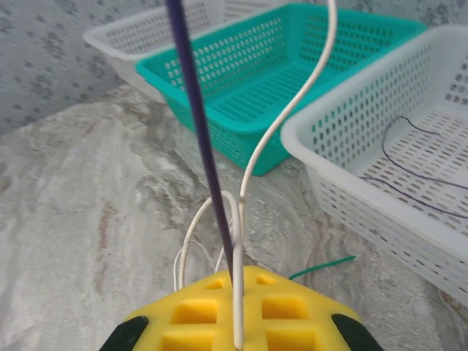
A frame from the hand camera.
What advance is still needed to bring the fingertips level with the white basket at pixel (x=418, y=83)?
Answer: 33.6 cm
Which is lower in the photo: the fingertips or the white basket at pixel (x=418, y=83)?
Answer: The fingertips
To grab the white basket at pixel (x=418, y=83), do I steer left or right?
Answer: Right
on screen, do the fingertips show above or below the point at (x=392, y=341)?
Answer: Above
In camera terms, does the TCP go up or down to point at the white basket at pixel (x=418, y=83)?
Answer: Up
